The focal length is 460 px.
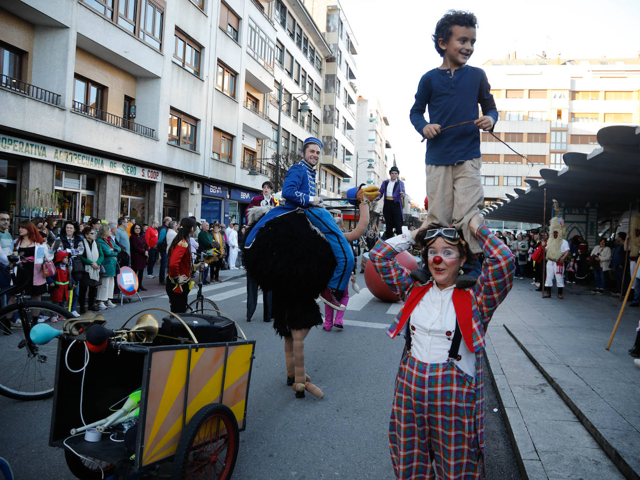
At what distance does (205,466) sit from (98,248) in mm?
7467

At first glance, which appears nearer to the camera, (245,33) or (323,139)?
(245,33)

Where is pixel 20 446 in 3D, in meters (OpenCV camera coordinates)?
(-2.16, 1.49, 3.40)

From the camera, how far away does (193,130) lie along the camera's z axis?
2275cm

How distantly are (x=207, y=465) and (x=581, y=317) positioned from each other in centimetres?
866

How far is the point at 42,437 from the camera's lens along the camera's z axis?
3542 millimetres

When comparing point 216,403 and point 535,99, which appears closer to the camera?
point 216,403

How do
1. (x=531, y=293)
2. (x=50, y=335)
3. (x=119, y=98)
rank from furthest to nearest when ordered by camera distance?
1. (x=119, y=98)
2. (x=531, y=293)
3. (x=50, y=335)

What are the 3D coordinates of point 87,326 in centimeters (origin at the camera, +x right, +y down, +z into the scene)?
(-135, 50, 271)

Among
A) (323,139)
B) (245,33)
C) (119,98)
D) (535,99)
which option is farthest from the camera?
(535,99)

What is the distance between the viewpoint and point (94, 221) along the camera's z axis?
9.64 metres

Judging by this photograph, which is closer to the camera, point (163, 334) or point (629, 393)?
point (163, 334)

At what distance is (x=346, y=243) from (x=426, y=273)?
5.90 ft

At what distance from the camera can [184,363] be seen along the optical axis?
101 inches

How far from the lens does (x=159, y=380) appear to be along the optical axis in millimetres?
2406

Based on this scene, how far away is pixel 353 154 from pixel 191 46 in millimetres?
37368

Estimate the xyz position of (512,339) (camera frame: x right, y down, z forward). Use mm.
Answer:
(2973, 1538, 6980)

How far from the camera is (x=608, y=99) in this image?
5652 centimetres

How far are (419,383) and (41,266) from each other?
701 centimetres

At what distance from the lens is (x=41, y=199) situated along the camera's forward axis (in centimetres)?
1434

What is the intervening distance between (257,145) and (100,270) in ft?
75.4

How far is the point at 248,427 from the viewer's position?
12.4ft

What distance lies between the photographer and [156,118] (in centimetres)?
1953
